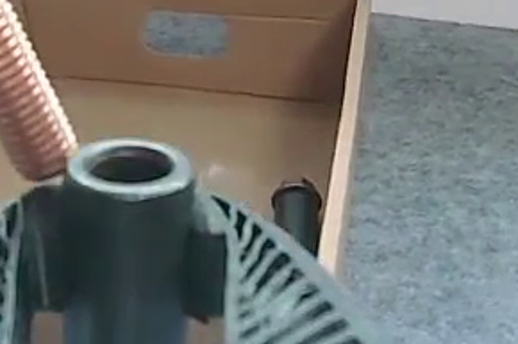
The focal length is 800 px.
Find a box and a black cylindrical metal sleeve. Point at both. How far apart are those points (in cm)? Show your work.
Box: pixel (242, 75), depth ~ 40.0 cm
Black cylindrical metal sleeve: pixel (127, 195), depth ~ 10.2 cm
Gap across the image ~ 2.3 cm
Depth gap = 40.0 - 10.2 = 29.8 cm
Total distance = sqrt(gap across the image**2 + depth gap**2) = sqrt(2.3**2 + 29.8**2) = 29.9 cm
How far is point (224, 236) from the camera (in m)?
0.108
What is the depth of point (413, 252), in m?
0.311
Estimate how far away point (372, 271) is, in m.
0.306
